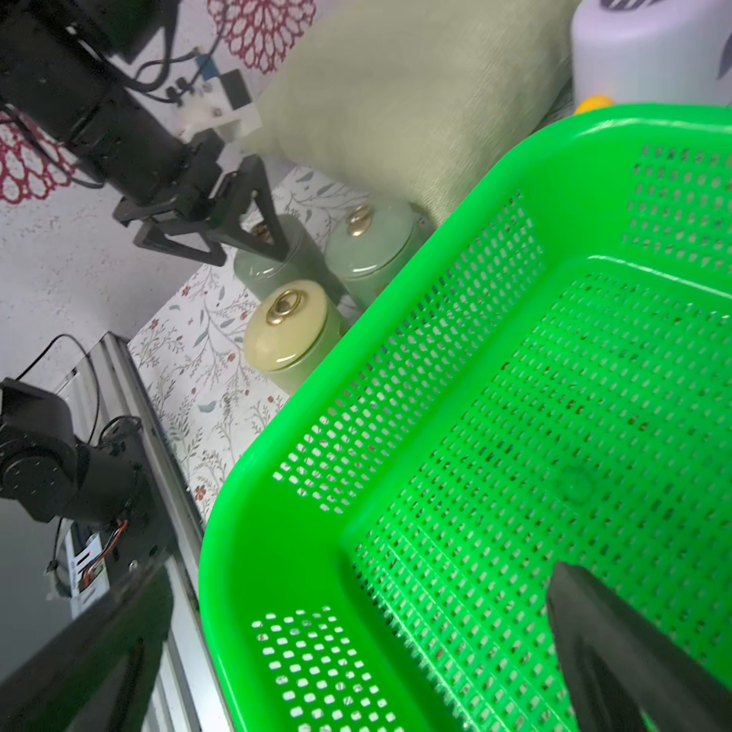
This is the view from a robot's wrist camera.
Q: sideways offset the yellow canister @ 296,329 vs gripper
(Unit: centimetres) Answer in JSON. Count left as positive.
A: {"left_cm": 4.9}
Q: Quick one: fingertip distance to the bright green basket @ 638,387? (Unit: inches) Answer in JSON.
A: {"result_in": 9.7}
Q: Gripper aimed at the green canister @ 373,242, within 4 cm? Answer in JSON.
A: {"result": true}
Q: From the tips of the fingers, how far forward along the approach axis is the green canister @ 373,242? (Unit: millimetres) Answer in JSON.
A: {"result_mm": 262}
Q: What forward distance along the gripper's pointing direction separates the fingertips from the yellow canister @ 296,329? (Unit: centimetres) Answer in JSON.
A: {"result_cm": 22.2}
